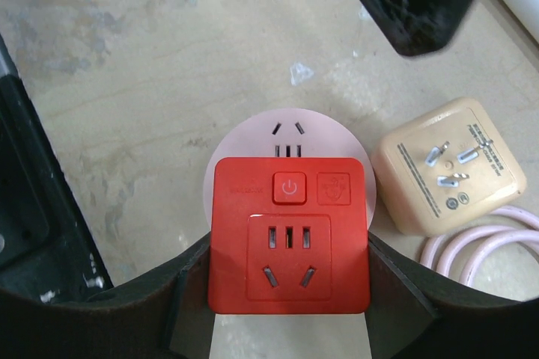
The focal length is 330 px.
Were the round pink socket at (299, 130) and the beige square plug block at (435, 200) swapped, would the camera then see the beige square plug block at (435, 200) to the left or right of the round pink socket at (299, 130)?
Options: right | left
left
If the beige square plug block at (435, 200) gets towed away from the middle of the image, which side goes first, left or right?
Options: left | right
right
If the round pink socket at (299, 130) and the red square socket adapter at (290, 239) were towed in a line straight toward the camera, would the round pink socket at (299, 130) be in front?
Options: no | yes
no
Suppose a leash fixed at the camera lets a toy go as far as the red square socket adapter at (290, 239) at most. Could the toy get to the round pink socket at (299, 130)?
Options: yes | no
no
